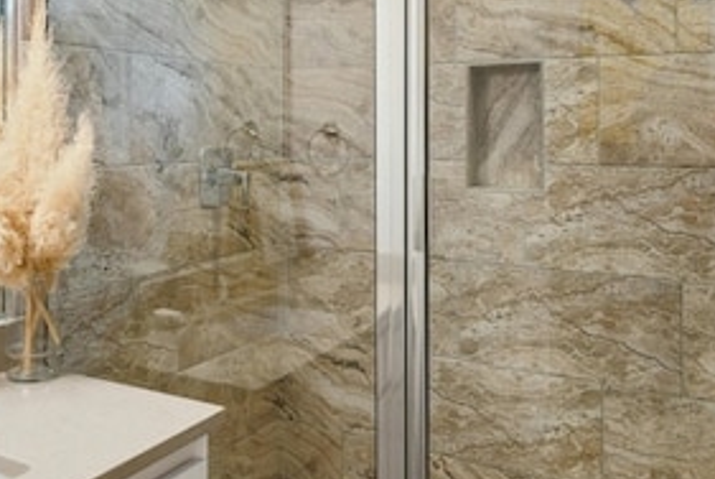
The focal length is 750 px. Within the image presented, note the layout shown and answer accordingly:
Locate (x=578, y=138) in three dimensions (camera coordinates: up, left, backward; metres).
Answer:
(0.22, -0.46, -1.67)

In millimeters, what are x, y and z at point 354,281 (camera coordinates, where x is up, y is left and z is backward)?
(-75, 14, -1469)

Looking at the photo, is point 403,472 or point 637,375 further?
point 637,375

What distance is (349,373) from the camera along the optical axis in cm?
151

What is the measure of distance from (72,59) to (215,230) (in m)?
0.54

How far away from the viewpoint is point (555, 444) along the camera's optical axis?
72.8 inches

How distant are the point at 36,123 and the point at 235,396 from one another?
70 cm

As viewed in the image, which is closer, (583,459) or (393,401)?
(393,401)

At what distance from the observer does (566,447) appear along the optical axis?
1.84m

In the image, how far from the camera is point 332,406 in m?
1.54

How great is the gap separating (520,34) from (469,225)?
422 millimetres

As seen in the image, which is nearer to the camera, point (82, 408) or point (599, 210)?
point (82, 408)

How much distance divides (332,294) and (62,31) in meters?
0.89

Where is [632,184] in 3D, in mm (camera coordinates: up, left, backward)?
(123, -557, -1664)

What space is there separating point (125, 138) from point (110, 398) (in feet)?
1.85

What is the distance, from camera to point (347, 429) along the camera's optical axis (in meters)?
1.53

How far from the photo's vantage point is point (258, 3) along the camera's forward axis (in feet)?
4.82

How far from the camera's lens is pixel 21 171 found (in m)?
1.42

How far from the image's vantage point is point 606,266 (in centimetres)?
174

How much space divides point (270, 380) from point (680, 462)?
34.9 inches

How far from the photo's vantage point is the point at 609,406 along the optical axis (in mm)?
1810
